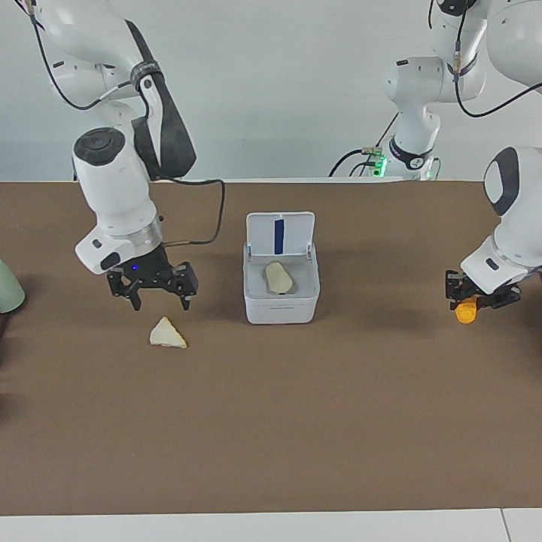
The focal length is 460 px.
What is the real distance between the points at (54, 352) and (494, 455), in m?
0.871
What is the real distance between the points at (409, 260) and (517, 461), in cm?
46.7
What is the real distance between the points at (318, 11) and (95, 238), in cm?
120.0
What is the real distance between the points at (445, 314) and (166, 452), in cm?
64.0
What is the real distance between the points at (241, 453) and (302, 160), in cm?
145.7
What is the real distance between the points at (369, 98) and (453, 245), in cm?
88.1
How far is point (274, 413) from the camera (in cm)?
87.9
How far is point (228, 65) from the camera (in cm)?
164.3
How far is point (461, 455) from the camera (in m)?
0.841
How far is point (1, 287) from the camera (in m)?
0.941
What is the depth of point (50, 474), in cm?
80.7
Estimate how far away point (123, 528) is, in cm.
76.3
